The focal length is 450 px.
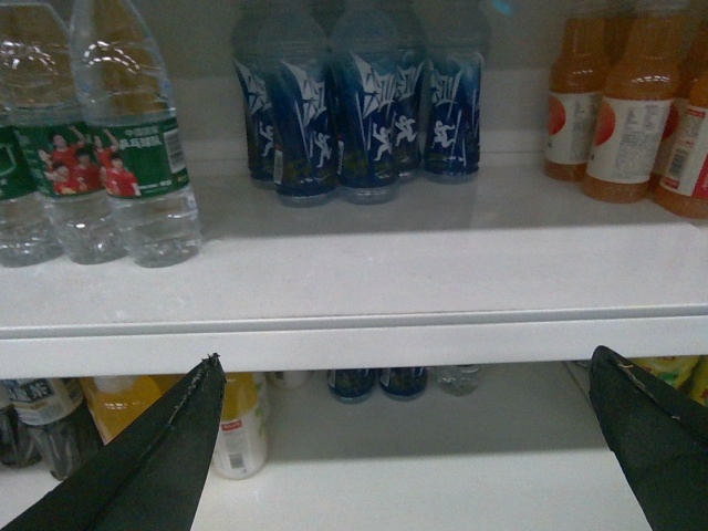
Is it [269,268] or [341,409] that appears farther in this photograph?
[341,409]

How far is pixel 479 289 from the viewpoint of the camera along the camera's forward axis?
0.331 meters

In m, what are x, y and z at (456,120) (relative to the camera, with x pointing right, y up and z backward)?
(0.104, 0.178, -0.495)

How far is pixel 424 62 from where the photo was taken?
0.481 m

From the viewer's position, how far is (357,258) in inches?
14.91

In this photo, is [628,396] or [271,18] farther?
[271,18]

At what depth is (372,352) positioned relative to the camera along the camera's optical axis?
30.4cm

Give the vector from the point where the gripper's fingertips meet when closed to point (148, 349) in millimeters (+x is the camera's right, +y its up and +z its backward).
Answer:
(-155, -25, -199)

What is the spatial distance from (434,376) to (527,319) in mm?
385

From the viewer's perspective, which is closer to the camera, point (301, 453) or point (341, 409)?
point (301, 453)

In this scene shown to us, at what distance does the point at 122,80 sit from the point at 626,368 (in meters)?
0.342

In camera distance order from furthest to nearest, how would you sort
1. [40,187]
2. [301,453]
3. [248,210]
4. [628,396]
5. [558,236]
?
[301,453] → [248,210] → [558,236] → [40,187] → [628,396]

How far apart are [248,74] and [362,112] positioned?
13.6cm

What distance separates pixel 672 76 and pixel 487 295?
0.298 meters

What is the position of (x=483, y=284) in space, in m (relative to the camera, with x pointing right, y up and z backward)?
(0.091, -0.005, -0.337)

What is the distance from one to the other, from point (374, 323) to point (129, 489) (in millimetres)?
242

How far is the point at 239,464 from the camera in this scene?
509 mm

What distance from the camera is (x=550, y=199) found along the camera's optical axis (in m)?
0.483

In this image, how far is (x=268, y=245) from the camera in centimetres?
40.3

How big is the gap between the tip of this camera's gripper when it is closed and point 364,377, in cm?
52.9

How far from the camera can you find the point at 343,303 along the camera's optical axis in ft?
1.043

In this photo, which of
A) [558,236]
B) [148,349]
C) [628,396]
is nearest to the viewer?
[628,396]

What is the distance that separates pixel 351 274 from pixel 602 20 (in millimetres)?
371

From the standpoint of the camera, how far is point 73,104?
320 mm

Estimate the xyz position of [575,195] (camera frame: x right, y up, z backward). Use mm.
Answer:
(237, 94, -493)

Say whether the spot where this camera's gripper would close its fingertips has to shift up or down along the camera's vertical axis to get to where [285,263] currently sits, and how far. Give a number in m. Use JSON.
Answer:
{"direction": "up", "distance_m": 0.035}

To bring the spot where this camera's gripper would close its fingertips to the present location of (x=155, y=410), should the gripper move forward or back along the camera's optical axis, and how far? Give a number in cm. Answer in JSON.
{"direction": "back", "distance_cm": 2.2}
